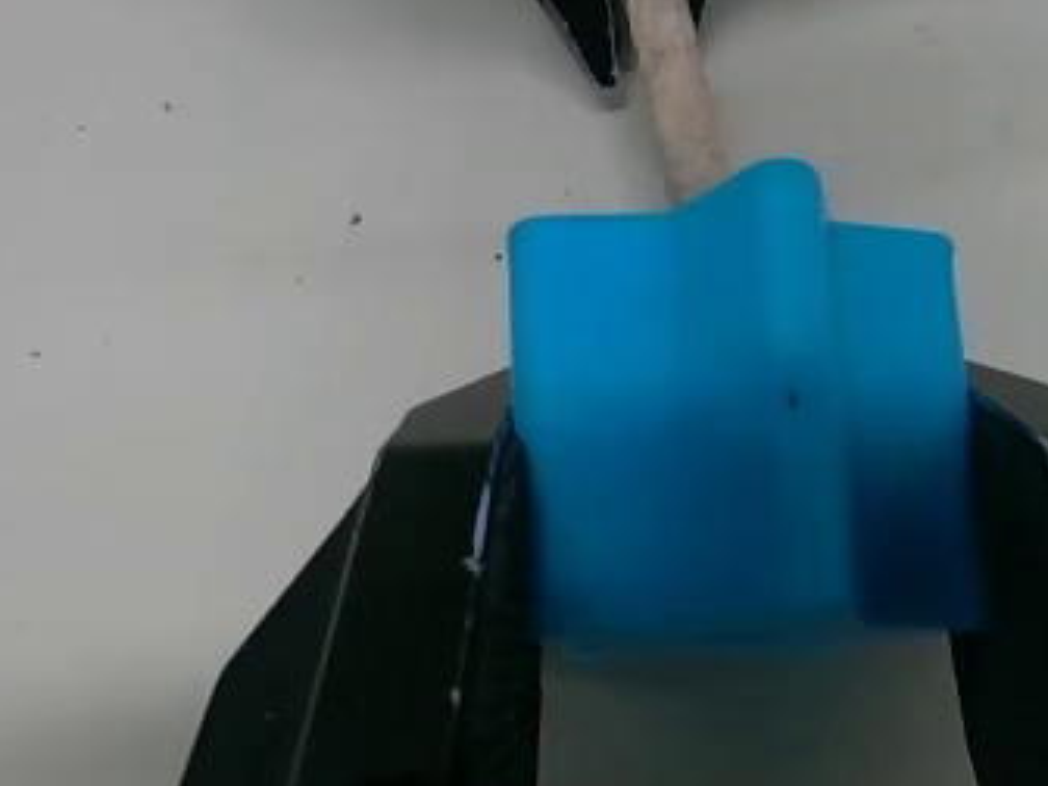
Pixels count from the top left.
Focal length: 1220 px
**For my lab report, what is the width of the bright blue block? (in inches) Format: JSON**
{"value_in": 1.2}

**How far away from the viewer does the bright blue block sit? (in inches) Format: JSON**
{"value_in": 2.9}

